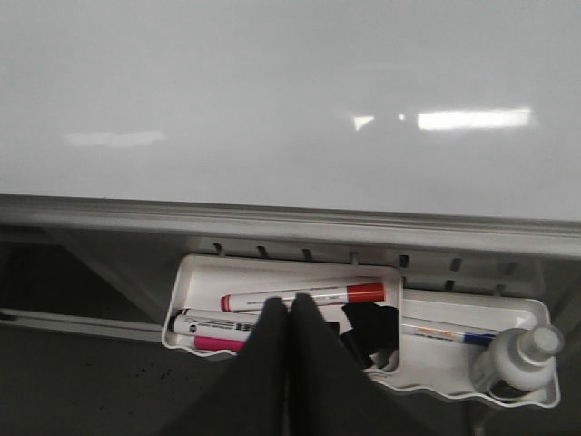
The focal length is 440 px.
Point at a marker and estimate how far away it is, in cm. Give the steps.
Position in the image: (372, 292)
Edge pixels: (220, 303), (384, 291)
Apparent span = sqrt((384 - 220)^2 + (303 - 291)^2) = 164 px
Real span ≈ 13.8 cm
Distance = focal length * real span / apparent span = 440 * 13.8 / 164 = 37.0 cm
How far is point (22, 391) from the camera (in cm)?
109.4
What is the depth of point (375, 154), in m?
0.228
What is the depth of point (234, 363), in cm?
8.0
